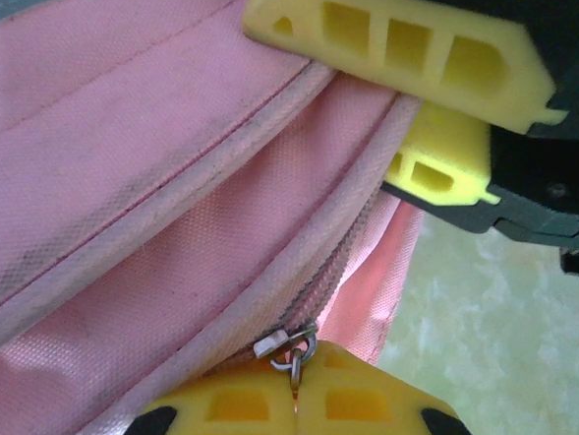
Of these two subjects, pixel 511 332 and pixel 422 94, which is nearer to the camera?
pixel 422 94

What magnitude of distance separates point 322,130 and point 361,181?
0.014 meters

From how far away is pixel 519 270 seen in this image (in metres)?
0.303

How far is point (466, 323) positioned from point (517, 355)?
52 millimetres

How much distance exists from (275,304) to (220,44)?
5.6 centimetres

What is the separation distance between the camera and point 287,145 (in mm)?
81

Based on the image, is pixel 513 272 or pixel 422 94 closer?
pixel 422 94

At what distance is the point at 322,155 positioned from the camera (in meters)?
0.079

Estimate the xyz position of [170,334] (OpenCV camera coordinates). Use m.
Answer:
(-0.022, 0.021, 0.071)

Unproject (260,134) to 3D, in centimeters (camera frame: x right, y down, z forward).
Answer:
(-0.6, -1.6, 7.5)

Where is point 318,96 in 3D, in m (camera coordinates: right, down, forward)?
(0.006, -0.026, 0.083)

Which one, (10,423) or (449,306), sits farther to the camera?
(449,306)

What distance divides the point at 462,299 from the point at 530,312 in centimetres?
7.0

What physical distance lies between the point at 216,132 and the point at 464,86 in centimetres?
4.4

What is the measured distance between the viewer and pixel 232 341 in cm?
7.1

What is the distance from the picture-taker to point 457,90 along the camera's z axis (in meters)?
0.063

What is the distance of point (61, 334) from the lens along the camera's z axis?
71 millimetres

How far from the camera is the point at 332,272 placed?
8.0 cm

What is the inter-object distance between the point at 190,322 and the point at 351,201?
38mm

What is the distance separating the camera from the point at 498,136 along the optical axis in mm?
82

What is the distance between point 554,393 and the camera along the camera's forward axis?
0.921ft
